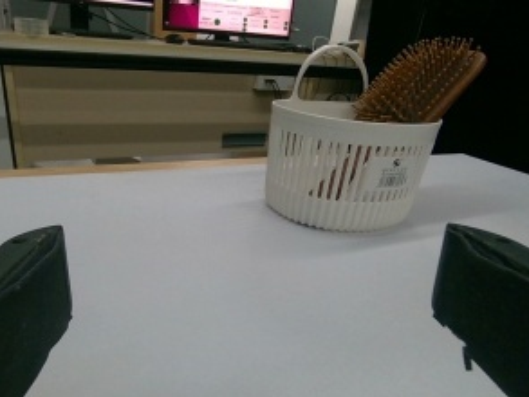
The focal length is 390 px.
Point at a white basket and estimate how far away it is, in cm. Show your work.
Pixel: (347, 163)
Edges: (272, 116), (421, 171)
Apparent span = sqrt((421 - 272)^2 + (171 - 116)^2) = 159 px
Physical span: about 14.1 cm
Depth = focal length * physical span / apparent span = 390 * 14.1 / 159 = 34.6 cm
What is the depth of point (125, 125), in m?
1.471
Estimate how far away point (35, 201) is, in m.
0.372
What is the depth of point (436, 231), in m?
0.371
